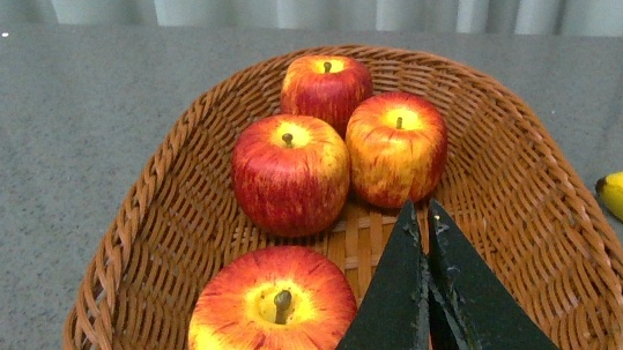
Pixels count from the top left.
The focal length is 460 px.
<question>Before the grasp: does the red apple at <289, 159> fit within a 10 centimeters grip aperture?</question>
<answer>Yes.</answer>
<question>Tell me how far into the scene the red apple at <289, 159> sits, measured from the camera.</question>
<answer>25.2 centimeters.</answer>
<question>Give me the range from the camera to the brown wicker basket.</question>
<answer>28.7 centimeters.</answer>
